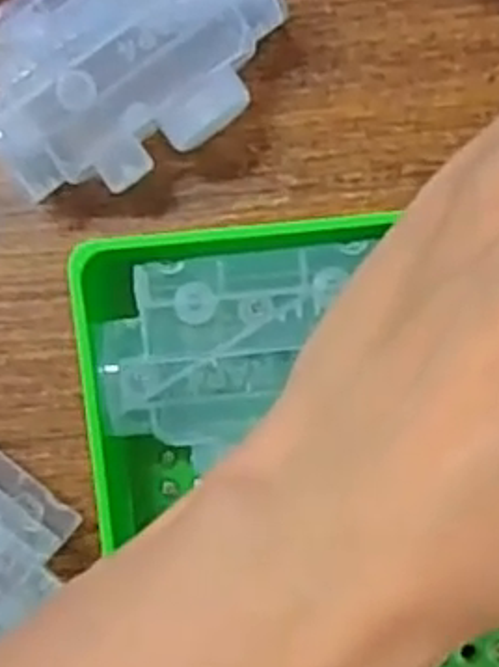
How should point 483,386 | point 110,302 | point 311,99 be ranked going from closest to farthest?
point 483,386, point 110,302, point 311,99

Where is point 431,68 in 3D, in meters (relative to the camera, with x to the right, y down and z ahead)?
(0.042, -0.061, 0.254)

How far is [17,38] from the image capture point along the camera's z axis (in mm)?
227

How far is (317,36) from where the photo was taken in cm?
25.4

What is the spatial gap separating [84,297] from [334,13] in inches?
3.69

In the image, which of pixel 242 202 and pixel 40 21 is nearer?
pixel 40 21

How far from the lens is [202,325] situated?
21.4 cm

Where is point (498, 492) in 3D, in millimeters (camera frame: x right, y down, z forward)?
(39, 25, 171)

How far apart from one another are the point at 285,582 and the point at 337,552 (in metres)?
0.01

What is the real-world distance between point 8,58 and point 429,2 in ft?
0.32

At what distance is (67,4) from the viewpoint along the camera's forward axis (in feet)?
0.74

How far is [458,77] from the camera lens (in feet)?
0.83

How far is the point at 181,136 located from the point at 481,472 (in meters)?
0.11

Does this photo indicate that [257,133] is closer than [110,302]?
No

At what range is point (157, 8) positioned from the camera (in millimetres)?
227

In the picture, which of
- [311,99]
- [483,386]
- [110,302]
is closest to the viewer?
[483,386]

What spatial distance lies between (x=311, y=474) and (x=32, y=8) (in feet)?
0.38

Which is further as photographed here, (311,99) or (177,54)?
(311,99)

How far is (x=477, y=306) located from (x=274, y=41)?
0.10 meters

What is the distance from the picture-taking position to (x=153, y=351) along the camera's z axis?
216 mm

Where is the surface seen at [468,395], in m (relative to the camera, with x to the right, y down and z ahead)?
(0.034, 0.010, 0.171)

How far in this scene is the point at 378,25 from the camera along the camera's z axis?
25.4cm

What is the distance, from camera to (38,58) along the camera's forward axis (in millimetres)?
227
